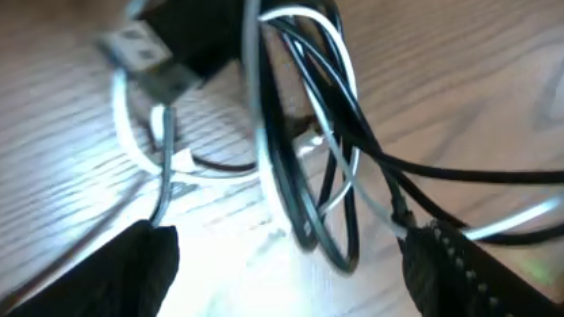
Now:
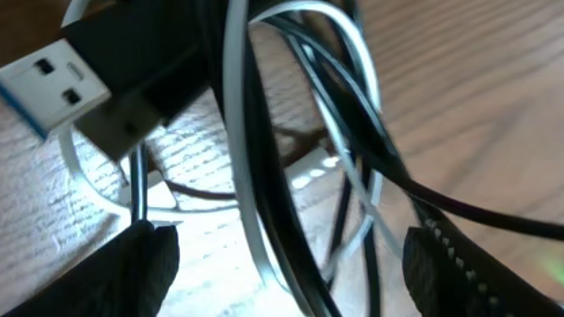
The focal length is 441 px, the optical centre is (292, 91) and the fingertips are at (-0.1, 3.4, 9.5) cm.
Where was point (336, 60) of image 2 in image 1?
[322, 57]
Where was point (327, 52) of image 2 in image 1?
[316, 50]
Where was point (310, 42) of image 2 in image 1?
[301, 41]
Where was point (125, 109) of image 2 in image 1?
[173, 76]
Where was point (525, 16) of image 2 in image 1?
[479, 29]
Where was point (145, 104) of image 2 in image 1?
[187, 70]
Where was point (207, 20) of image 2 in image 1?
[230, 16]
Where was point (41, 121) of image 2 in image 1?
[129, 66]
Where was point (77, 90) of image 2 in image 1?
[153, 51]
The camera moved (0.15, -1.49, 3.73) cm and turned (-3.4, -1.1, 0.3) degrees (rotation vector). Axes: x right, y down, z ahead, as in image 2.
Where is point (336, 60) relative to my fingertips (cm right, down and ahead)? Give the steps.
In image 1: (322, 57)
Lens distortion: small
With the camera's turn undone = (322, 57) rotated by (3.4, 1.1, -0.3) degrees = (330, 30)
Parallax in y = 30 - 60 = -30 px
Pixels from centre = 30 - 91 = -61 px
Depth = (focal length * move down - pixels from centre * move ahead) / parallax = (441 * (-1.49) - (-61) * 3.73) / (-30) = (-657.09 - (-227.53)) / (-30) = -429.56 / (-30) = 14.3 cm
Right of the camera = (x - centre x) * depth / focal length = (336 - 292) * 14.3 / 441 = 1.4 cm
Down from the camera = (y - centre y) * depth / focal length = (60 - 91) * 14.3 / 441 = -1.0 cm
From the fingertips = (right, down, depth) - fingertips = (1.4, -1.0, 14.3) - (-0.1, 3.4, 9.5) = (1.5, -4.4, 4.8) cm
Between the fingers? no
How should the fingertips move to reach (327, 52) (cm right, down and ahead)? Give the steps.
In image 1: (316, 50)
Lens distortion: small
With the camera's turn undone = (316, 50) rotated by (3.4, 1.1, -0.3) degrees = (324, 23)
Parallax in y = 23 - 52 = -29 px
Pixels from centre = 23 - 91 = -68 px
Depth = (focal length * move down - pixels from centre * move ahead) / parallax = (441 * (-1.49) - (-68) * 3.73) / (-29) = (-657.09 - (-253.64)) / (-29) = -403.45 / (-29) = 13.9 cm
Right of the camera = (x - centre x) * depth / focal length = (327 - 292) * 13.9 / 441 = 1.1 cm
Down from the camera = (y - centre y) * depth / focal length = (52 - 91) * 13.9 / 441 = -1.2 cm
From the fingertips = (right, down, depth) - fingertips = (1.1, -1.2, 13.9) - (-0.1, 3.4, 9.5) = (1.2, -4.6, 4.4) cm
Between the fingers? no
